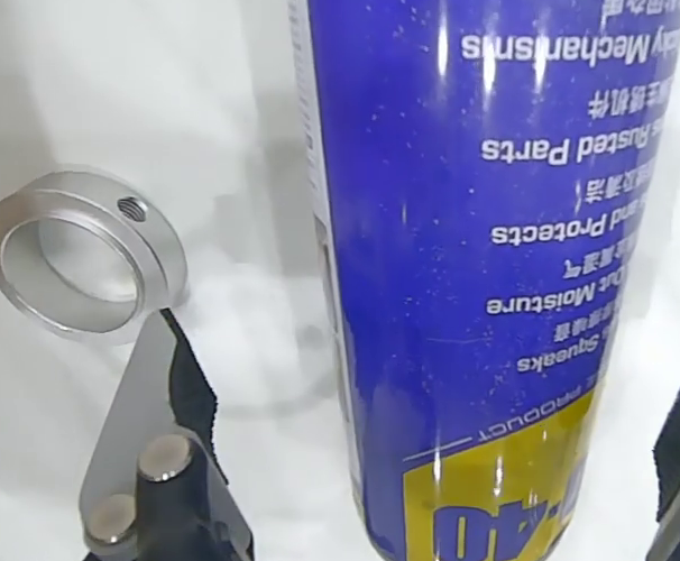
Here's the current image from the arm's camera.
1. Which of the two, pixel (590, 466) or the blue cylindrical metal spray can located at (486, 109), is further from the camera? Answer in a sentence.
As for pixel (590, 466) and the blue cylindrical metal spray can located at (486, 109), the farther away is pixel (590, 466).
2. I want the depth gap: how far behind pixel (415, 66) is pixel (37, 474)? In mm, please. Answer in a sentence.
The depth gap between pixel (415, 66) and the farther pixel (37, 474) is 174 millimetres.
3. Guess how far pixel (111, 117) is from the lens. In mm, please. Answer in a sentence.
The distance between the camera and pixel (111, 117) comes out to 154 millimetres.
4. How far is pixel (590, 466) away from the blue cylindrical metal spray can located at (486, 109)? In mm, please. Answer in a sentence.
The 3D distance between pixel (590, 466) and the blue cylindrical metal spray can located at (486, 109) comes to 181 millimetres.
5. What's the camera depth reading for pixel (111, 230)? In mm, please. Answer in a sentence.
The distance from the camera to pixel (111, 230) is 163 millimetres.
6. depth of pixel (207, 273)
In mm, please. Answer in a sentence.
The camera is separated from pixel (207, 273) by 177 millimetres.
7. How far is pixel (622, 438) from where the picture was taken? In mm, please. Answer in a sentence.
Pixel (622, 438) lies at roughly 193 millimetres from the camera.
